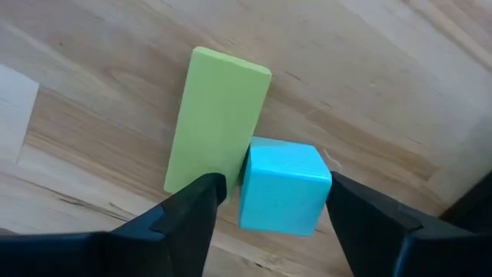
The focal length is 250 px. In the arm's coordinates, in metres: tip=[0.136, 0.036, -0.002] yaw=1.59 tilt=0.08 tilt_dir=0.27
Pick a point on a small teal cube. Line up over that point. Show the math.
Small teal cube: at (287, 176)
Going straight down, the gripper lands at: (276, 182)
Error right in the picture ≈ 0.002 m
Error up in the picture ≈ 0.012 m
Picture right, in the arm's axes = (cos(yaw), sin(yaw)) = (cos(1.59), sin(1.59)) = (-0.019, 1.000)
Picture up, in the arm's axes = (-sin(yaw), cos(yaw)) = (-1.000, -0.019)
Move = error right × picture right + error up × picture up = 0.002 × (-0.019, 1.000) + 0.012 × (-1.000, -0.019) = (-0.012, 0.002) m
New position = tip + move = (0.136, 0.036) + (-0.012, 0.002) = (0.124, 0.038) m
Distance to move = √((-0.012)² + 0.002²) = 0.012 m
Lined up to begin with (within 0.02 m)? 0.012 < 0.02, so yes
